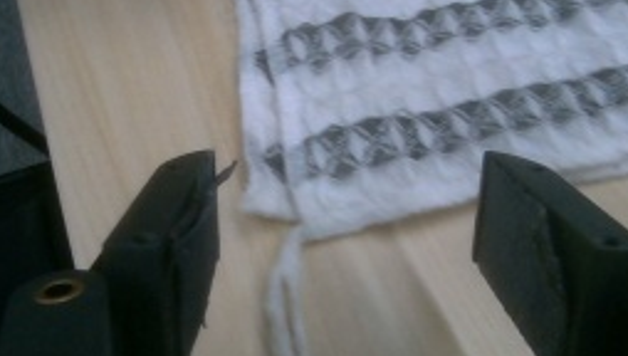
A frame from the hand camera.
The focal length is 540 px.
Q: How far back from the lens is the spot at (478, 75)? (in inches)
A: 6.2 inches.
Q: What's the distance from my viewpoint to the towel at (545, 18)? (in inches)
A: 6.6 inches.
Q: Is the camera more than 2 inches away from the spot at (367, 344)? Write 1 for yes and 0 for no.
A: 1
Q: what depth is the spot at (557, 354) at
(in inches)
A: 3.0 inches.
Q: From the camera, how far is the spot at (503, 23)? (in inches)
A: 6.6 inches.
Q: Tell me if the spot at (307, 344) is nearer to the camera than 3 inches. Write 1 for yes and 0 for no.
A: 0
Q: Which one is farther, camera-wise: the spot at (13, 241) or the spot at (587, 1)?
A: The spot at (13, 241).
